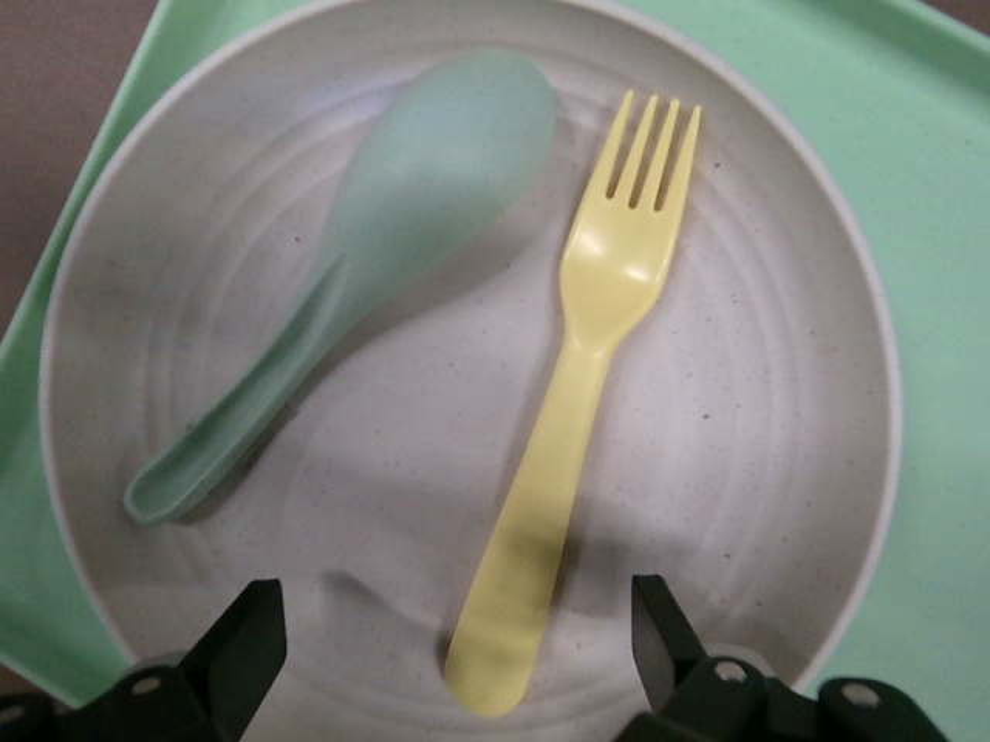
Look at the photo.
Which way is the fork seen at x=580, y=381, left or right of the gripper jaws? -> right
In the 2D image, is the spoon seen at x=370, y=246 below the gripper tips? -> no
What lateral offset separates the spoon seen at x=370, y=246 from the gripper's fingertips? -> 0.019 m left
